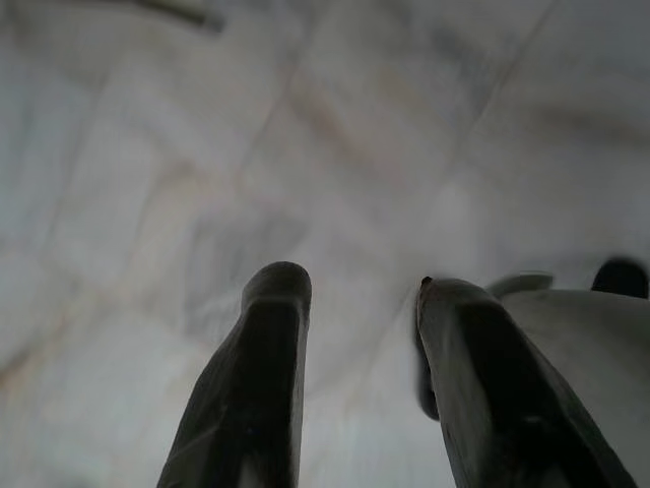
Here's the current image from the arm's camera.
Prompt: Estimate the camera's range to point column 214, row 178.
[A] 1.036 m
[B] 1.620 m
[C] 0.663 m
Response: [C]

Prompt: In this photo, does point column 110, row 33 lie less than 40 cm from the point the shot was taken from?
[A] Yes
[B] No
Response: [B]

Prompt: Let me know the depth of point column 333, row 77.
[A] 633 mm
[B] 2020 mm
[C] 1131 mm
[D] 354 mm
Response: [A]

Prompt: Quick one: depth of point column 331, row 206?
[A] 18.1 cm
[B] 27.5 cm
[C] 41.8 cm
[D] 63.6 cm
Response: [D]

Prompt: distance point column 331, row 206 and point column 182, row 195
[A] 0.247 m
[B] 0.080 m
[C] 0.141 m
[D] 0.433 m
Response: [A]

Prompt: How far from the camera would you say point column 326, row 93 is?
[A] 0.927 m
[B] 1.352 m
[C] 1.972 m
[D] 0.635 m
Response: [D]

